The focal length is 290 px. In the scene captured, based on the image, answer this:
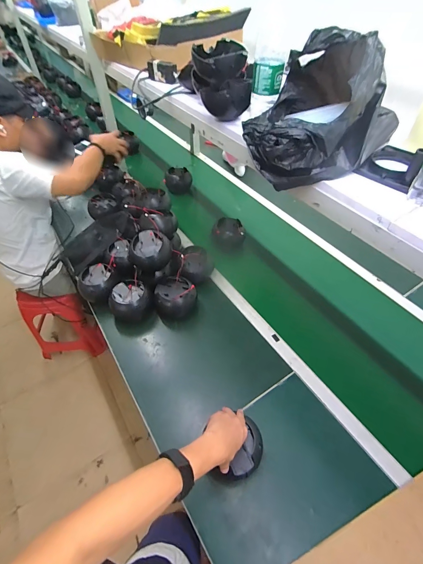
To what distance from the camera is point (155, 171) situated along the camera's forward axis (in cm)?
172.7

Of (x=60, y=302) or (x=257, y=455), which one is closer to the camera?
(x=257, y=455)

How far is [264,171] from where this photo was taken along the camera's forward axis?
1.799 ft

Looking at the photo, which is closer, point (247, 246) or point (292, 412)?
point (292, 412)

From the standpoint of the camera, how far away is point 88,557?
288 millimetres

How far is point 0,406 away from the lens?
4.703 feet

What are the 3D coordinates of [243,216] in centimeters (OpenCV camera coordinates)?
(18.5, -37.7, 168.0)

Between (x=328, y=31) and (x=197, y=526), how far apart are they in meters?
0.963

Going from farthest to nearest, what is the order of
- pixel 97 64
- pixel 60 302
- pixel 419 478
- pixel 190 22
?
pixel 60 302 → pixel 97 64 → pixel 190 22 → pixel 419 478

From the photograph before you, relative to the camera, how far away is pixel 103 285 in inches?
35.62

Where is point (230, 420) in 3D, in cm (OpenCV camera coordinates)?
(3.6, 26.4, 55.2)

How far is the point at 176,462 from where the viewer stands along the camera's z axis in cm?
41.2

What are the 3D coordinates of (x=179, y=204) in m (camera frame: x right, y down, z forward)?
(-0.178, -0.441, 1.642)

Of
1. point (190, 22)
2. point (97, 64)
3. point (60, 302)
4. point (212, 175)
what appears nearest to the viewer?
point (190, 22)

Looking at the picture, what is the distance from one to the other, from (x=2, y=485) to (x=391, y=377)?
5.234 feet

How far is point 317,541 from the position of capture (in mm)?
563

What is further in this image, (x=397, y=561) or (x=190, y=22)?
(x=190, y=22)

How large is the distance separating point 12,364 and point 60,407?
1.230 feet

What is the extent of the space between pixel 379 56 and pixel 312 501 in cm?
83.4

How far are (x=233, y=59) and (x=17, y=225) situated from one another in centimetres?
93.4

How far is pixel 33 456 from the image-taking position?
4.452 feet

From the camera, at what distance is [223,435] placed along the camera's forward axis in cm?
50.0

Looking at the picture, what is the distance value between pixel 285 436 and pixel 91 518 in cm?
49.9
